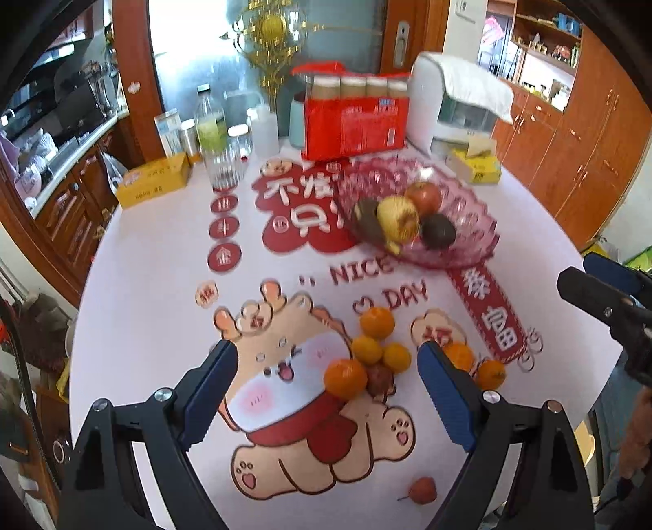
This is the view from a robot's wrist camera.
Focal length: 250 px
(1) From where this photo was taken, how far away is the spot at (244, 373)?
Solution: ~26.4cm
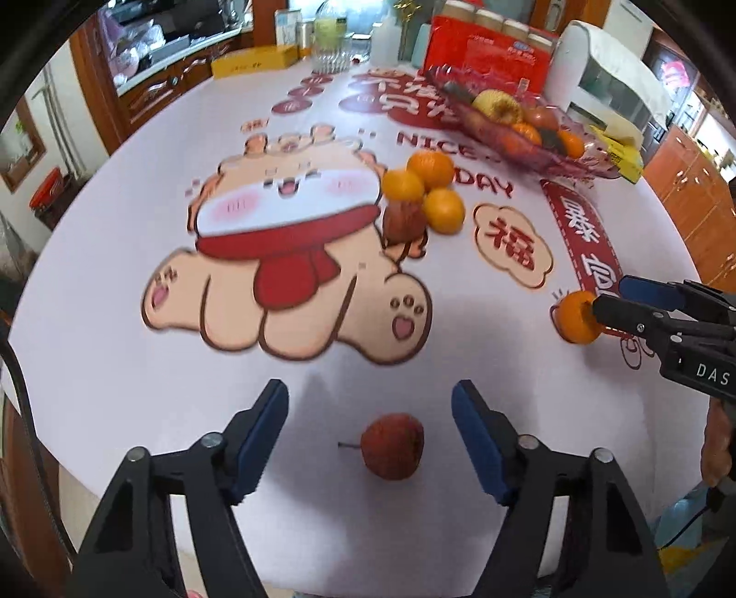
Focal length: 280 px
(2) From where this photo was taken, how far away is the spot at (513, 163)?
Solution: ~27.8cm
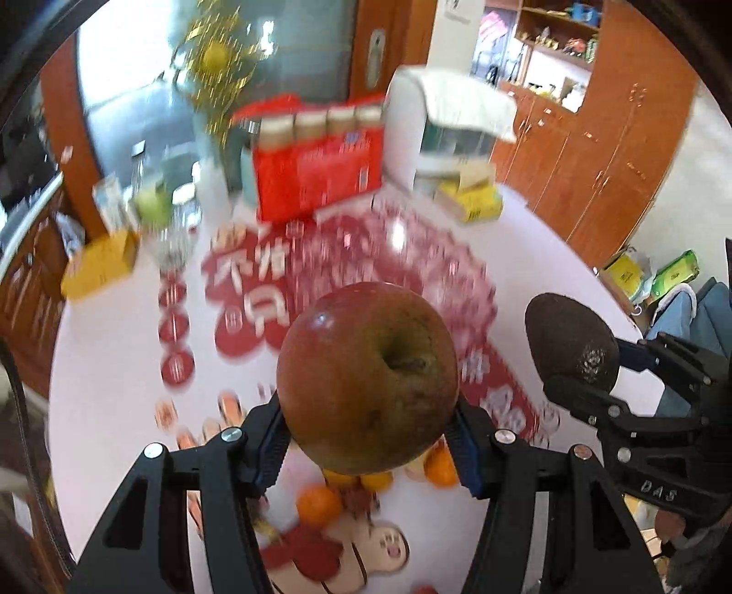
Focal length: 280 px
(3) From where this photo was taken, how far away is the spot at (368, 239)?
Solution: ~47.9cm
